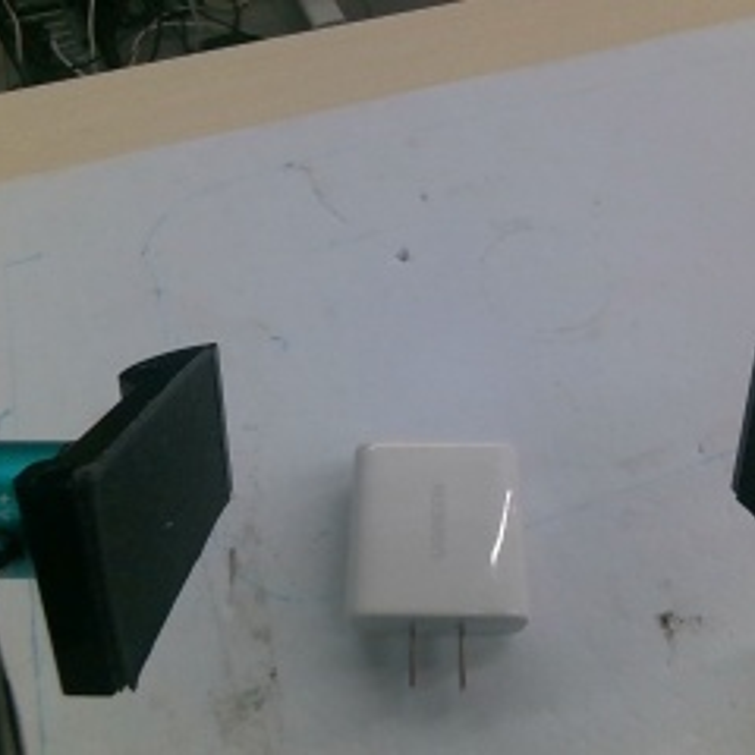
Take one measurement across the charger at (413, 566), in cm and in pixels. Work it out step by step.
Actual span ≈ 4.4 cm
Edges: (350, 566), (523, 566)
Span in the image = 523 - 350 = 173 px
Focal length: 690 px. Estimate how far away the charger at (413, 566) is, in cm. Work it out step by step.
Distance from the camera = focal length × actual span / span in the image = 690 × 4.4 / 173 = 17.5 cm
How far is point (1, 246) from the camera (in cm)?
26.2
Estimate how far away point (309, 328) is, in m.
0.24
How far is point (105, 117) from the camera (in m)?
0.32
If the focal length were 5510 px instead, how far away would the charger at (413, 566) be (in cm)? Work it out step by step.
Distance from the camera = focal length × actual span / span in the image = 5510 × 4.4 / 173 = 140.1 cm
